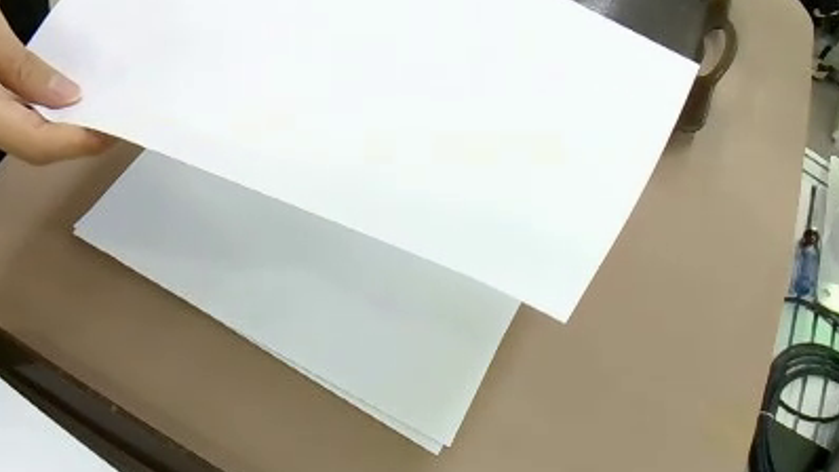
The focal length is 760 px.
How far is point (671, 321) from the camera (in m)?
0.542
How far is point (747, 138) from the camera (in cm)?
63.6
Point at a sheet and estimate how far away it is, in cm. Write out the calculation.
Location: (397, 331)
Opposite edges: (108, 192), (481, 378)
Size in the image = sqrt((481 - 108)**2 + (378 - 192)**2) = 417 px
Real size ~ 29.6 cm
Depth = focal length * real size / size in the image = 760 * 29.6 / 417 = 53.9 cm
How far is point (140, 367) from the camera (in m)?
0.483
